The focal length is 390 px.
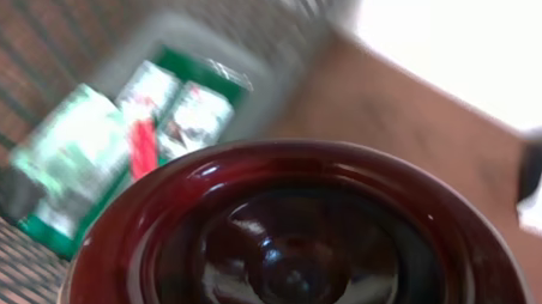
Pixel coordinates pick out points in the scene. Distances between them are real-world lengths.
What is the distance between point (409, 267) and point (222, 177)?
4.6 centimetres

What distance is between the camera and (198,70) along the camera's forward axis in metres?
0.561

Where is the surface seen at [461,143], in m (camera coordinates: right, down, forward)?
(0.303, -0.014, 0.612)

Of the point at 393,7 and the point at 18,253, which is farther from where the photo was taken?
the point at 393,7

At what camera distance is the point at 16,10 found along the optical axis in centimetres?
37.2

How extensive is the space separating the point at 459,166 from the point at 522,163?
111 millimetres

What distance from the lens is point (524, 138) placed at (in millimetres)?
617

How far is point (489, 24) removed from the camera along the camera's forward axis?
491 mm

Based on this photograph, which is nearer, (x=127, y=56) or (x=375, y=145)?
(x=127, y=56)

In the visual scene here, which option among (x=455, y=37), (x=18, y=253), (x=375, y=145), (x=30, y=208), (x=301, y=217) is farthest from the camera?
(x=375, y=145)

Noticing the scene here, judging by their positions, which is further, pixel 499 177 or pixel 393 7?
pixel 499 177

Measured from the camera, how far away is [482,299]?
0.220ft

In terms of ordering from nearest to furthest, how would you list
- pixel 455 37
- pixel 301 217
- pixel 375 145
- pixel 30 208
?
pixel 301 217 → pixel 30 208 → pixel 455 37 → pixel 375 145

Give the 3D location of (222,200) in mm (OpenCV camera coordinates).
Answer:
(-11, 11, 92)

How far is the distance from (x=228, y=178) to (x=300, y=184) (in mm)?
17

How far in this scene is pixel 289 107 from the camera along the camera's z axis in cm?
60.1

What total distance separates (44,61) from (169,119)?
157 mm

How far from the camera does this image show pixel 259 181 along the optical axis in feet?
0.308

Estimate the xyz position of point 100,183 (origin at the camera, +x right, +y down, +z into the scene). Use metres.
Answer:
(-0.206, 0.038, 0.475)

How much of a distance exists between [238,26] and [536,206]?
1.581ft

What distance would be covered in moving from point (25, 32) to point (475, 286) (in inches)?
17.92

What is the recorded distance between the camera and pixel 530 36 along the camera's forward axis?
0.475 meters

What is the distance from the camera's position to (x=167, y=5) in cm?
55.8
